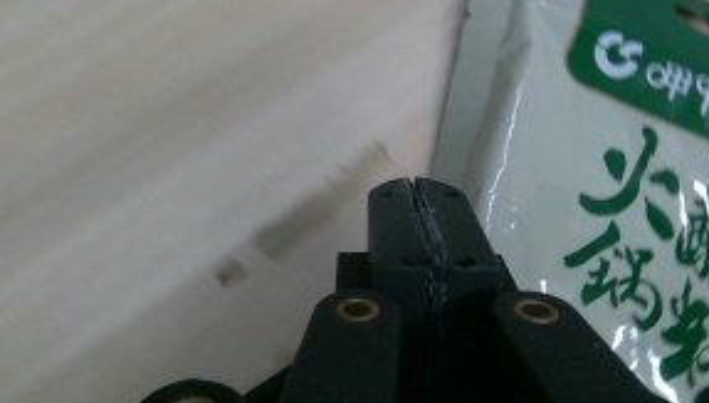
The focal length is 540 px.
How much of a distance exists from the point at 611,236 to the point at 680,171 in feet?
0.09

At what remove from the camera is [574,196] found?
0.13 meters

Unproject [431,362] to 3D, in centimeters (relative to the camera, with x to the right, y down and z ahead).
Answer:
(1.2, 2.4, 8.1)

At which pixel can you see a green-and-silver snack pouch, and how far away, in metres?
(658, 216), 0.130 metres

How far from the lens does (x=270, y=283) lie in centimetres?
12.4

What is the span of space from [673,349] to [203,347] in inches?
4.21

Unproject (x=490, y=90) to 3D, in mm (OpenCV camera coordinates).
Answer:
(35, -29, 137)

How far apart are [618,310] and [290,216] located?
0.264 ft

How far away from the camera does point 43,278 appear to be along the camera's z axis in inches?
4.85

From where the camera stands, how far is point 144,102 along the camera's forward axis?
0.14 meters

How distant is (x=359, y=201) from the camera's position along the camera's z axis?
131mm

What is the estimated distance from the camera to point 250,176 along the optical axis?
0.13 metres

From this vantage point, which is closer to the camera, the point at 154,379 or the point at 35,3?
the point at 154,379

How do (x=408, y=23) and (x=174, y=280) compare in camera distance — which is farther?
(x=408, y=23)

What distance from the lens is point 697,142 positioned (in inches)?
5.36

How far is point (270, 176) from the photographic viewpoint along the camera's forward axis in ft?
0.43

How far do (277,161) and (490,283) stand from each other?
70 mm
